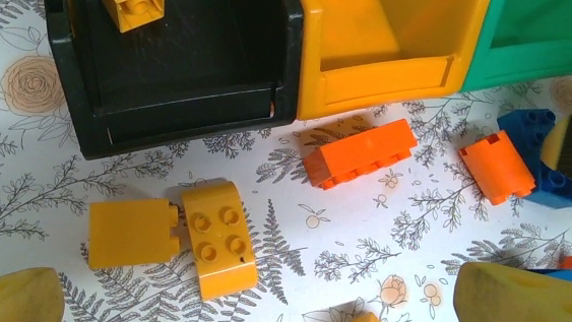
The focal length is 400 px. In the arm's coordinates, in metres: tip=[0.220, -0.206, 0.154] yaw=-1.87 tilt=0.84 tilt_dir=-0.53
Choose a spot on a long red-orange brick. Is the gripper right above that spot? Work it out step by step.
Long red-orange brick: pixel (359, 151)
Going straight down, the gripper lands at: (200, 285)
Offset right in the picture ~ 0.089 m
Offset up in the picture ~ 0.074 m
Picture right, in the arm's axes = (cos(yaw), sin(yaw)) = (cos(-1.87), sin(-1.87)) = (-0.295, -0.956)
Picture up, in the arm's axes = (-sin(yaw), cos(yaw)) = (0.956, -0.295)
Move = offset right * picture right + offset up * picture up = 0.089 * (-0.295, -0.956) + 0.074 * (0.956, -0.295) = (0.044, -0.107) m
New position = tip + move = (0.220, -0.206) + (0.044, -0.107) = (0.264, -0.313) m
Distance to move = sqrt(0.044**2 + (-0.107)**2) = 0.116 m
Lined up (within 0.02 m)? 0.116 >= 0.02, so no
